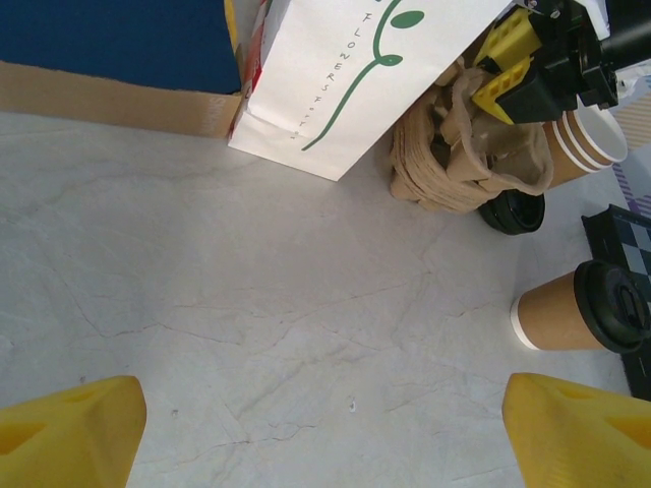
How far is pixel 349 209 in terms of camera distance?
0.39 m

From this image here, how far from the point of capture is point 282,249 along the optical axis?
0.34 metres

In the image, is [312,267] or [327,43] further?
[312,267]

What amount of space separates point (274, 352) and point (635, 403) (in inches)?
10.20

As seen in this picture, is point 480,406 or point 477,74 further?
point 480,406

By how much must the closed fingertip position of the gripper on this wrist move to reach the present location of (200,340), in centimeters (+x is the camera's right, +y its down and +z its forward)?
(-8.7, 3.3, 19.5)

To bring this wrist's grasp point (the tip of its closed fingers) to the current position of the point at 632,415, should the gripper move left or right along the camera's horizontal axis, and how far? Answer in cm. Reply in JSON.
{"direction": "right", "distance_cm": 5.4}

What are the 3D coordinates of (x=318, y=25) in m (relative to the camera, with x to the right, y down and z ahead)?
(-0.001, -0.135, 0.243)

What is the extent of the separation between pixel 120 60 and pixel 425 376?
0.36 metres

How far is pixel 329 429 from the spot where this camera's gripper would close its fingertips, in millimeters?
239

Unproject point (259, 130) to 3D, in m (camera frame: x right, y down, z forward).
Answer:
(-0.050, -0.096, 0.333)

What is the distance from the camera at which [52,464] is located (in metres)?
0.06

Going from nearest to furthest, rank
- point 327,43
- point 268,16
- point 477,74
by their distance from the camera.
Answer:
1. point 327,43
2. point 268,16
3. point 477,74

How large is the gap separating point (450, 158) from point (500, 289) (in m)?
0.18

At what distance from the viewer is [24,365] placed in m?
0.24

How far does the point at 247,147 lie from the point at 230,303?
14.1cm

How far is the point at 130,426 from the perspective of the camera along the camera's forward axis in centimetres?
8.7

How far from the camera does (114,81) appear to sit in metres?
0.27

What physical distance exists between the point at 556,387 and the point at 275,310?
0.26 m

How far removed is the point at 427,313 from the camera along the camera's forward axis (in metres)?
0.39

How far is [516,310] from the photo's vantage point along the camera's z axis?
1.434 ft

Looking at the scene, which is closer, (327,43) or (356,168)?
(327,43)

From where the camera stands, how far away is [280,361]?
308 mm

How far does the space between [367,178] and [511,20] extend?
0.18 m

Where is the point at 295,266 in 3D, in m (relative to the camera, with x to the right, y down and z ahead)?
(-0.021, 0.019, 0.344)

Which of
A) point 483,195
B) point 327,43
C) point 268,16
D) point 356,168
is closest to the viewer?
point 327,43

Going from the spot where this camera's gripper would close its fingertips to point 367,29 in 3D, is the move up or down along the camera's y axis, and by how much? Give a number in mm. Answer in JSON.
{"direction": "up", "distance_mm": 167}
